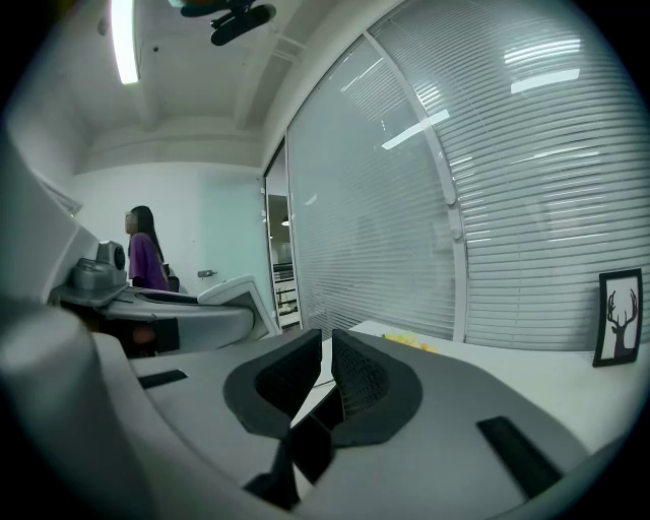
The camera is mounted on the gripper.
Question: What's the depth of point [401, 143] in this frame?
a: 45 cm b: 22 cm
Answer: a

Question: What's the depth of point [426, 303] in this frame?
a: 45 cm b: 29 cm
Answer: a

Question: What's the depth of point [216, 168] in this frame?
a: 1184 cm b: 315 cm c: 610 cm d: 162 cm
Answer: d

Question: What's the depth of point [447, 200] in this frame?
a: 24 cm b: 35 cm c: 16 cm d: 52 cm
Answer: b

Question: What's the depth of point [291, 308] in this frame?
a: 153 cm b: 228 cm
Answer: b

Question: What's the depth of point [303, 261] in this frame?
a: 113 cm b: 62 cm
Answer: a

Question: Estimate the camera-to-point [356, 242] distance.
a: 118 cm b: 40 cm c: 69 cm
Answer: c

